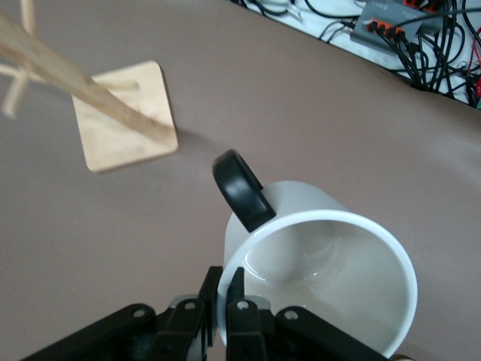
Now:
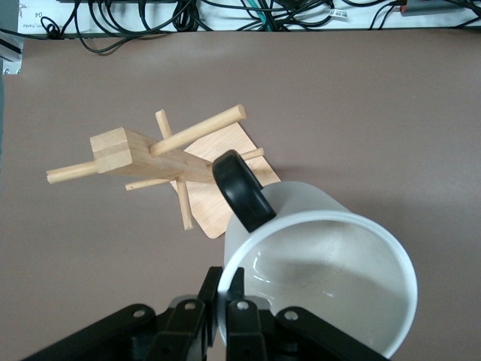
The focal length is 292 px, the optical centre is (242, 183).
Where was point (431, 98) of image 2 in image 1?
[343, 123]
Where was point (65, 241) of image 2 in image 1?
out of view
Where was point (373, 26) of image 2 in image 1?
[322, 38]
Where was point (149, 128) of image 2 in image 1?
[76, 42]
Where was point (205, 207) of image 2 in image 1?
[96, 138]
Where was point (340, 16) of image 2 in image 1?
[296, 14]
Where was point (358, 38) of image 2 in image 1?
[303, 41]
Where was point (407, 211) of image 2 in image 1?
hidden
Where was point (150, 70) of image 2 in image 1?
out of view
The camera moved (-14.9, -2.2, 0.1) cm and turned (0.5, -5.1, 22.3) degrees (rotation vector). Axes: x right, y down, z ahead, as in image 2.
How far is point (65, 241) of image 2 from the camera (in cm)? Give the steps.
Match in image 1: out of view, so can't triangulate
Depth by eye ≈ 55.5 cm
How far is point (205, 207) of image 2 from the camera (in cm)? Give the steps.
Match in image 1: (96, 138)
Lens distortion: small
Corrected for the turn = (96, 138) rotated by (-0.5, 5.1, -22.3) degrees = (121, 194)
Disparity in x = 121 - 205 = -84 px
Pixels from centre = 121 - 242 = -121 px
Depth = (focal length · move right - pixels from centre · move ahead) / disparity = (292 · (-14.9) - (-121) · 0.1) / (-84) = (-4350.8 - (-12.1)) / (-84) = -4338.7 / (-84) = 51.7 cm
